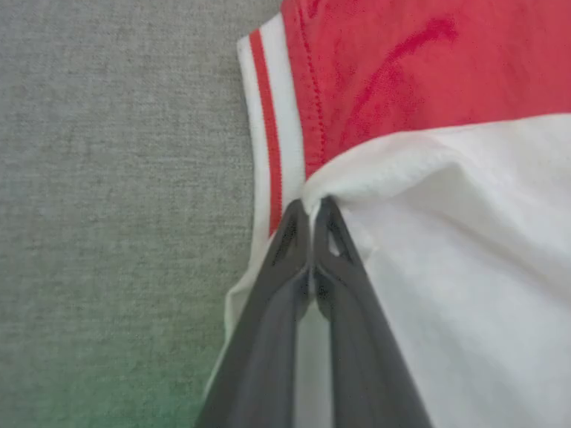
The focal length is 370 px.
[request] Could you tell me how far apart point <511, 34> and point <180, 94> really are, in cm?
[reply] 14.3 centimetres
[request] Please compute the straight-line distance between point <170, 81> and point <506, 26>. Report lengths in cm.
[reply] 14.4 centimetres
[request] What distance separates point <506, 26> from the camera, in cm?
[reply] 14.8 centimetres
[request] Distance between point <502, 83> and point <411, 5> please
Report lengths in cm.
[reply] 4.9 centimetres
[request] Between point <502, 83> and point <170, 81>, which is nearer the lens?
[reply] point <170, 81>
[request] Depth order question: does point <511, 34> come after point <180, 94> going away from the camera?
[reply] yep
